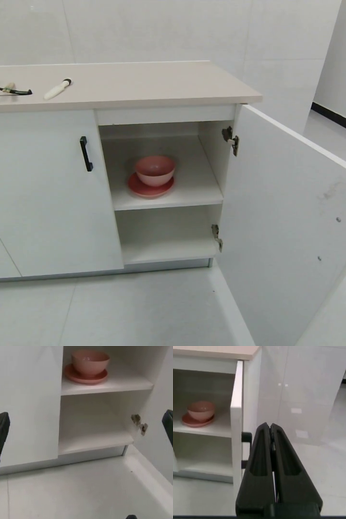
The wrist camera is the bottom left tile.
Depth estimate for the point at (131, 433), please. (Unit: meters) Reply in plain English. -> About 0.935 m from the camera.
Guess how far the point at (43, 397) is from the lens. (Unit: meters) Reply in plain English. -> Somewhere near 0.615 m.
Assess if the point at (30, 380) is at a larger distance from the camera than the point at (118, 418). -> nope
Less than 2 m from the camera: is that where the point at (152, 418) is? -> yep
